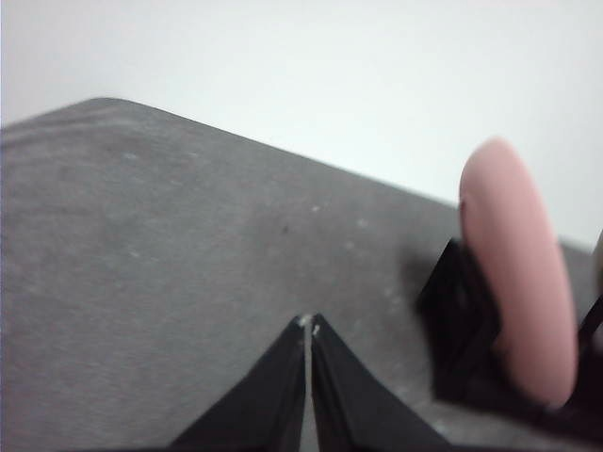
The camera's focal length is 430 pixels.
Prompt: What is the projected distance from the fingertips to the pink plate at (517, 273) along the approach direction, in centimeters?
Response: 12.6 centimeters.

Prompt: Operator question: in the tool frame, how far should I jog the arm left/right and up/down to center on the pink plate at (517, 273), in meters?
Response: 0.124 meters to the right, then 0.045 meters down.

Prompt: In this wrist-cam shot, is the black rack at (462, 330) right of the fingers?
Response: Yes.

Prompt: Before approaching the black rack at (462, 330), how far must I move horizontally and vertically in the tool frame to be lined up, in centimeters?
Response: 11.6 centimeters to the right, then 11.7 centimeters down.

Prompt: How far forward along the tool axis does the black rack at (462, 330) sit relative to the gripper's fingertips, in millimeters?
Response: 174 millimeters.

